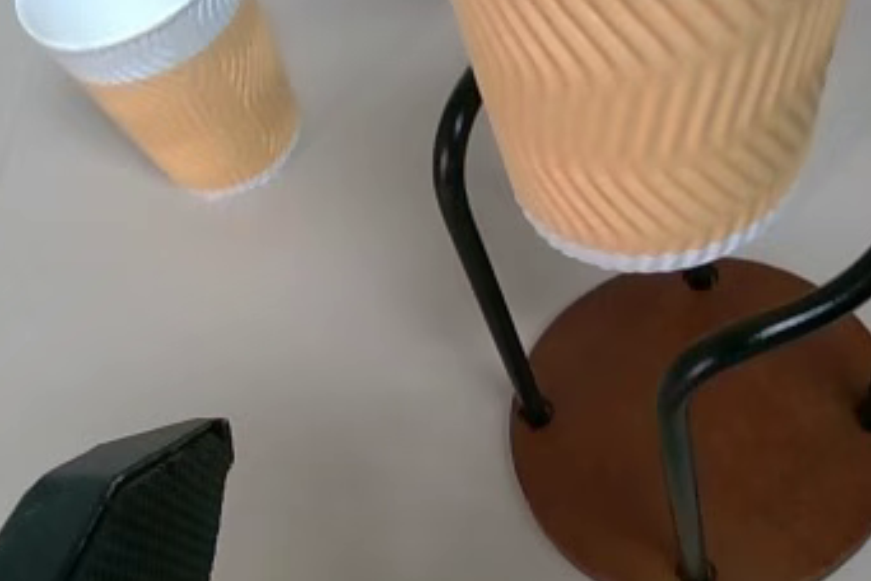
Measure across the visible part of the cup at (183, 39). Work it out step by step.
Physical size ≈ 6.1 cm
Opposite edges: (79, 81), (261, 9)
Size in the image = sqrt((261 - 79)^2 + (81 - 9)^2) = 196 px
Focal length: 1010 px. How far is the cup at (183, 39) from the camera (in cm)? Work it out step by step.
Depth = focal length * physical size / size in the image = 1010 * 6.1 / 196 = 31.4 cm
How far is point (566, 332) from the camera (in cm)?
29.8
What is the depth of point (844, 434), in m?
0.263
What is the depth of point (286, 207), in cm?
35.6
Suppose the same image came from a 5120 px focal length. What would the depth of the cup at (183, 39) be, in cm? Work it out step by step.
Depth = focal length * physical size / size in the image = 5120 * 6.1 / 196 = 159.3 cm
